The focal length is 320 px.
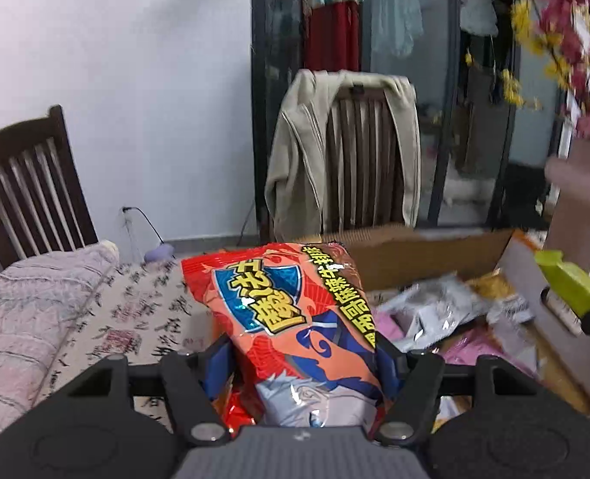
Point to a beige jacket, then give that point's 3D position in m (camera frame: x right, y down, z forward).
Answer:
(304, 152), at (0.028, -0.261, 0.942)

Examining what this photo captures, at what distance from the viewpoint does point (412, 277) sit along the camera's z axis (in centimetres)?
30.7

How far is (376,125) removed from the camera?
1.020 metres

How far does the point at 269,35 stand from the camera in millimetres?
1347

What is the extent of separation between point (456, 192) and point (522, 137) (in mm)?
794

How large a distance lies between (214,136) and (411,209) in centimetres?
97.2

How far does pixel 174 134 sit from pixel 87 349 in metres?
1.385

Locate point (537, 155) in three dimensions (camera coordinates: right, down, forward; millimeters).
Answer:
(1808, -664, 1869)

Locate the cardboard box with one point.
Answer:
(421, 253)

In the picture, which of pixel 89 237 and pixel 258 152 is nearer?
pixel 89 237

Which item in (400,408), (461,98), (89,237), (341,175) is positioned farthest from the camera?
(461,98)

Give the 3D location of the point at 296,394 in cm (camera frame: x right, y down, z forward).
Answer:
(0.0, 5.7, 10.9)

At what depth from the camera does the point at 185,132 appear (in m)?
1.441

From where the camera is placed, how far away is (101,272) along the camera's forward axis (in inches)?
13.76

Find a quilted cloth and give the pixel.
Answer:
(20, 318)

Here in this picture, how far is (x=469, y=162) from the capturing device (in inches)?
124.64

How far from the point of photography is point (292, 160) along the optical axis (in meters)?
0.967

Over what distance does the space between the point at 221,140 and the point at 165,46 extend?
56.2cm

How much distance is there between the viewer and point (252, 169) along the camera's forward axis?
159.8 cm

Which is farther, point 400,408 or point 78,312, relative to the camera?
point 78,312
